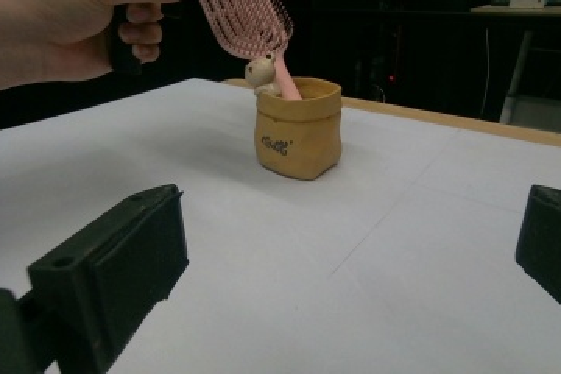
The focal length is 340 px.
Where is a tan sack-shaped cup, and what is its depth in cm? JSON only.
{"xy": [298, 123], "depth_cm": 28.7}
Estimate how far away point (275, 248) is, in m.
0.237
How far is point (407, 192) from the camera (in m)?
0.294
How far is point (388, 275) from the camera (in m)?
0.213
